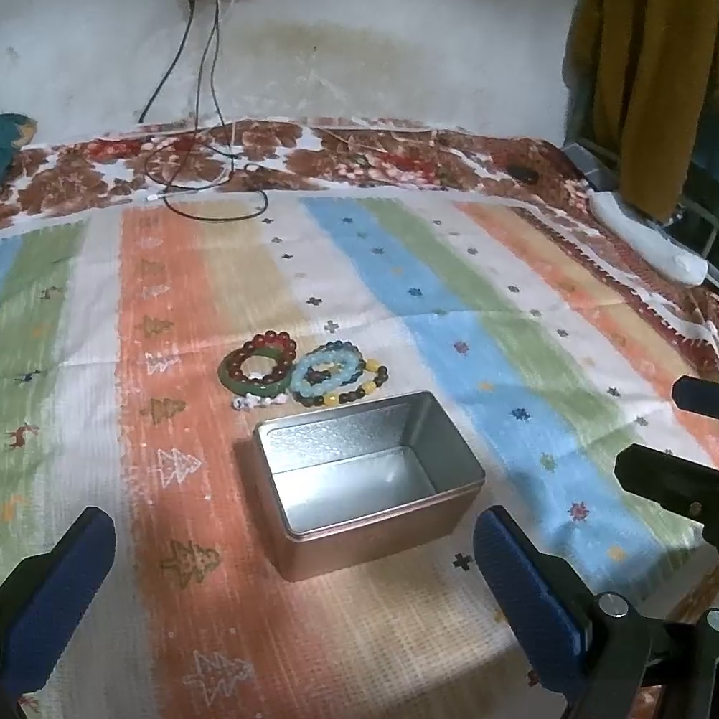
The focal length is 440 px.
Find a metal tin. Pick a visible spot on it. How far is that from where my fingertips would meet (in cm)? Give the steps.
Where the fingertips would meet: pixel (293, 504), depth ~ 13.1 cm
Metal tin: pixel (364, 481), depth ~ 33.8 cm
Ahead = object depth - fingertip depth = 33.8 - 13.1 = 20.7 cm
Right of the fingertips ~ 5.5 cm
Down from the fingertips ~ 3.7 cm
Total distance = sqrt(ahead**2 + right**2 + down**2) = sqrt(20.7**2 + 5.5**2 + 3.7**2) = 21.7 cm
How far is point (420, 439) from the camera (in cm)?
34.6
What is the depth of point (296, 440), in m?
0.32
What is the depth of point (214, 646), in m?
0.24
